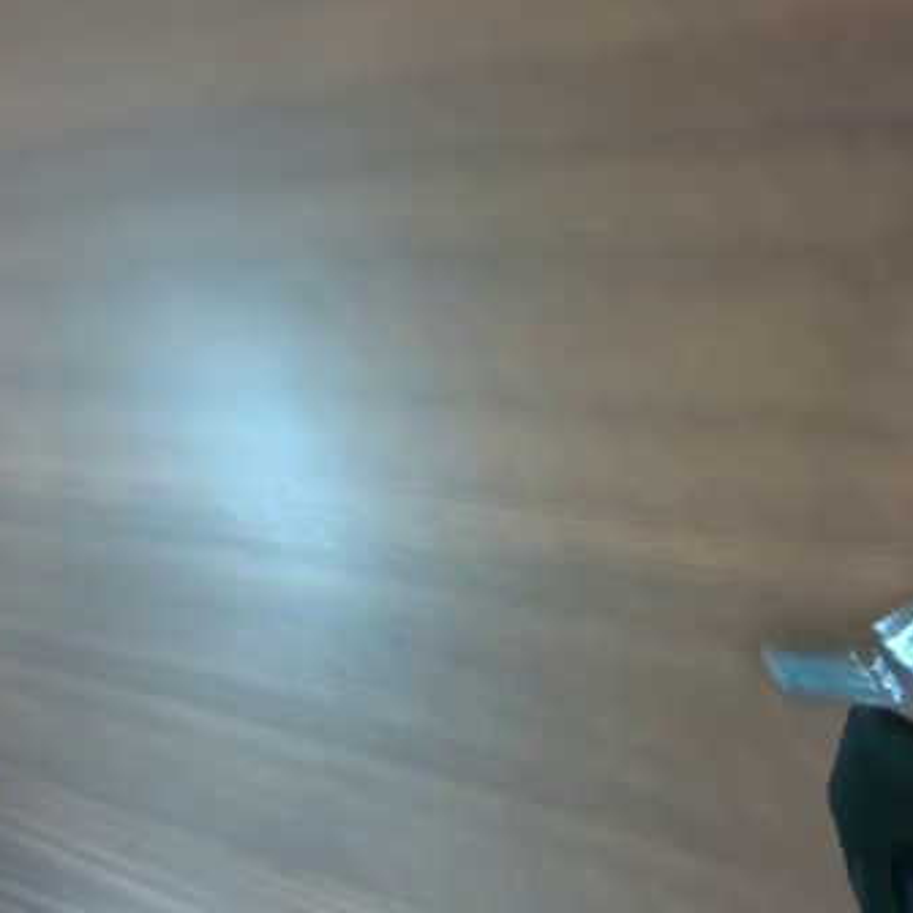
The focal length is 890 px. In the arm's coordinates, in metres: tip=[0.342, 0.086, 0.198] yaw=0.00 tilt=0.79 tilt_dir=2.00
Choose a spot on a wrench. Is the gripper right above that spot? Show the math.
Wrench: at (868, 671)
Going straight down, the gripper lands at: (663, 695)
Error right in the image ≈ 0.060 m
Error up in the image ≈ 0.008 m
Image right, in the arm's axes = (cos(yaw), sin(yaw)) = (cos(0.00), sin(0.00)) = (1.000, 0.000)
Image up, in the arm's axes = (-sin(yaw), cos(yaw)) = (0.000, 1.000)
Move = error right · image right + error up · image up = 0.060 · (1.000, 0.000) + 0.008 · (0.000, 1.000) = (0.060, 0.008) m
Target = tip + move = (0.342, 0.086) + (0.060, 0.008) = (0.402, 0.094) m
Length of the move = √(0.060² + 0.008²) = 0.061 m
Lined up (within 0.02 m)? 0.061 ≥ 0.02, so no
